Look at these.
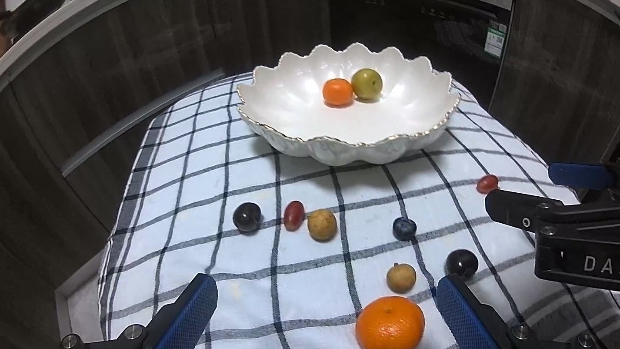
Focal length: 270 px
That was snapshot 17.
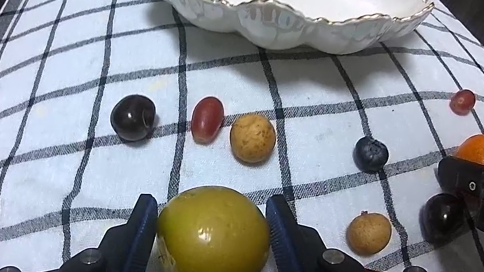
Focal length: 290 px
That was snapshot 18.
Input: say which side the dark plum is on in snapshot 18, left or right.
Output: left
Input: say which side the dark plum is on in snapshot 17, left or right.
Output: right
